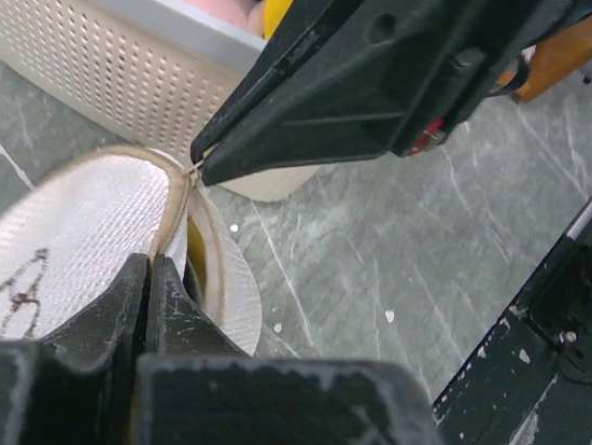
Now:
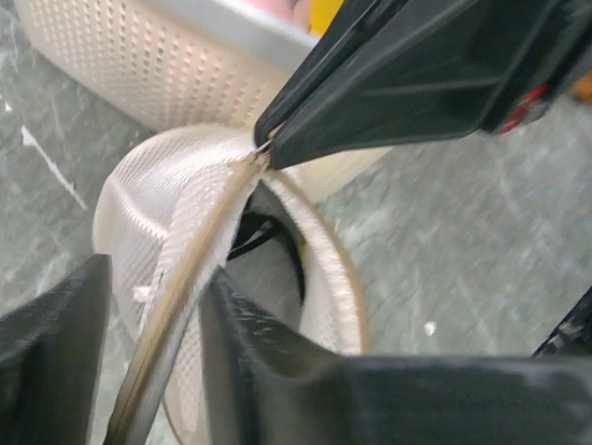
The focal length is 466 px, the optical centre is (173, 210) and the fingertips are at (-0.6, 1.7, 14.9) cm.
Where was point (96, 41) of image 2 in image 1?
[60, 50]
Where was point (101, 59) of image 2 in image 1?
[66, 68]
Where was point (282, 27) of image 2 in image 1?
[238, 34]
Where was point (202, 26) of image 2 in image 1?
[161, 33]
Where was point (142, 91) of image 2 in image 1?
[107, 97]
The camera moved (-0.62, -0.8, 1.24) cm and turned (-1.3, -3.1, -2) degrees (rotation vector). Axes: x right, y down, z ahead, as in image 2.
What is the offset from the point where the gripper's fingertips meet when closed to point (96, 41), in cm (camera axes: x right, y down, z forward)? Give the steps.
In image 1: (60, 50)
Lens distortion: small
With the camera's turn undone = (60, 50) rotated by (1.3, 3.1, 2) degrees = (91, 37)
Shift in x = 91 - 96 = -5 px, too small to triangulate
Estimated depth ≈ 35.0 cm
Right of the camera = (x - centre x) × depth / focal length = (96 - 173) × 35.0 / 466 = -5.8 cm
Down from the camera = (y - centre y) × depth / focal length = (41 - 210) × 35.0 / 466 = -12.7 cm
From the fingertips = (right, down, depth) - fingertips = (-5.8, -12.7, 35.0) - (-0.6, 1.7, 14.9) = (-5.2, -14.4, 20.1) cm
Between the fingers? no
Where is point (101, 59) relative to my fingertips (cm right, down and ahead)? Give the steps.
In image 1: (66, 68)
Lens distortion: small
With the camera's turn undone = (66, 68) rotated by (1.3, 3.1, 2) degrees = (97, 55)
Shift in x = 97 - 101 = -4 px, too small to triangulate
Estimated depth ≈ 36.9 cm
Right of the camera = (x - centre x) × depth / focal length = (101 - 173) × 36.9 / 466 = -5.7 cm
Down from the camera = (y - centre y) × depth / focal length = (59 - 210) × 36.9 / 466 = -12.0 cm
From the fingertips = (right, down, depth) - fingertips = (-5.7, -12.0, 36.9) - (-0.6, 1.7, 14.9) = (-5.1, -13.7, 22.0) cm
Between the fingers? no
